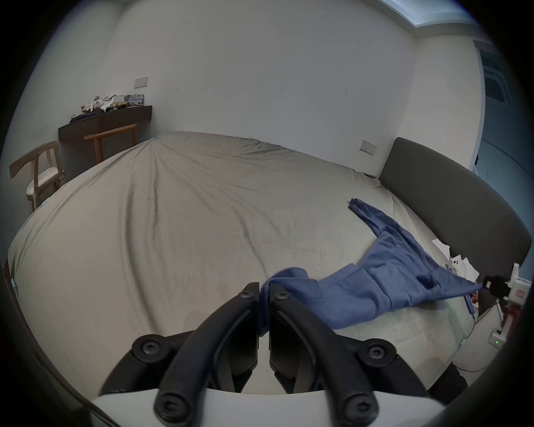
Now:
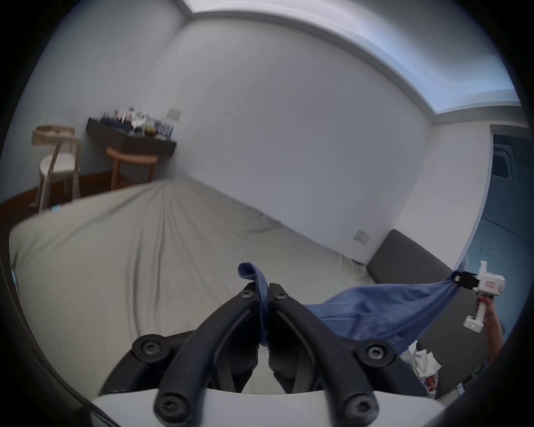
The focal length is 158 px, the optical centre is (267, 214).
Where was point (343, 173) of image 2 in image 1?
[332, 84]
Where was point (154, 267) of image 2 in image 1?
[151, 197]
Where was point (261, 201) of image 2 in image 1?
[255, 130]
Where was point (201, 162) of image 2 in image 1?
[182, 113]
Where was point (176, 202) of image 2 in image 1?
[166, 148]
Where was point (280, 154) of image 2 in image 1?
[261, 78]
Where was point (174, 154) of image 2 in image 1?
[152, 116]
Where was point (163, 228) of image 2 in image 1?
[156, 167]
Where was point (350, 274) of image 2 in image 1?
[365, 183]
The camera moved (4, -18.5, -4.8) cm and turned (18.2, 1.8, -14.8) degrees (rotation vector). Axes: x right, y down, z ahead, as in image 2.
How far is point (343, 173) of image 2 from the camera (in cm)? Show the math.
In image 1: (332, 84)
Lens distortion: too large to triangulate
Depth: about 122.4 cm
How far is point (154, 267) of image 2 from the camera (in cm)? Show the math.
In image 1: (151, 197)
Lens distortion: too large to triangulate
Depth: about 40.3 cm
